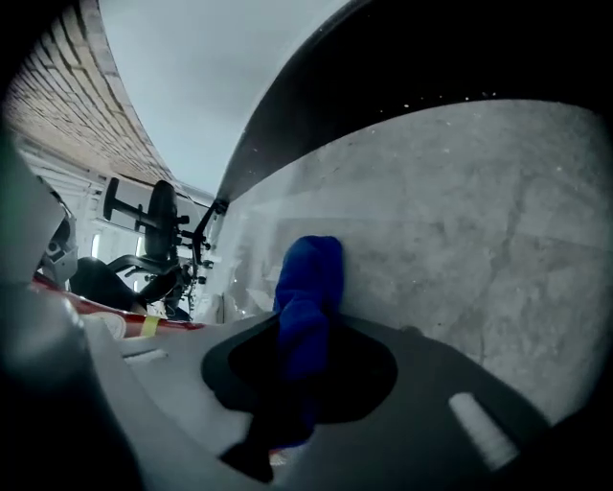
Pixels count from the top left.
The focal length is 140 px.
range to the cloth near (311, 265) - 84 mm
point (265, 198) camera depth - 281 mm
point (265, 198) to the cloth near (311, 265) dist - 237 mm
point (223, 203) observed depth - 832 mm
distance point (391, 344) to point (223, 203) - 999 mm
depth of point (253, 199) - 362 mm
